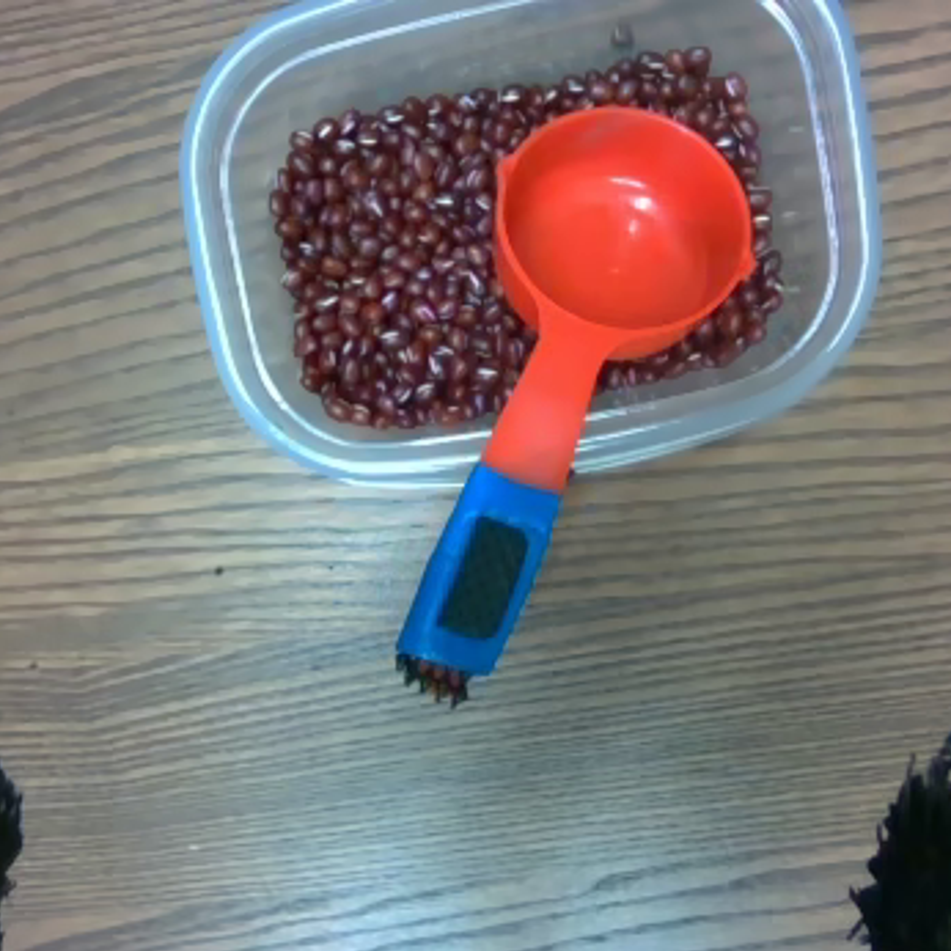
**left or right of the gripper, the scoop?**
Right

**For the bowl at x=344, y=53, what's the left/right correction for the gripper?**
Left: 2.9 centimetres

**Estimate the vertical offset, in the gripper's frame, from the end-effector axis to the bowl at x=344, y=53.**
Up: 7.8 centimetres

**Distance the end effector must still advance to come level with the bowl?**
About 17.0 centimetres

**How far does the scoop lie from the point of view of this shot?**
About 24.2 centimetres

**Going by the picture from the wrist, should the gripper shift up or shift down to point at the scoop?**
Up

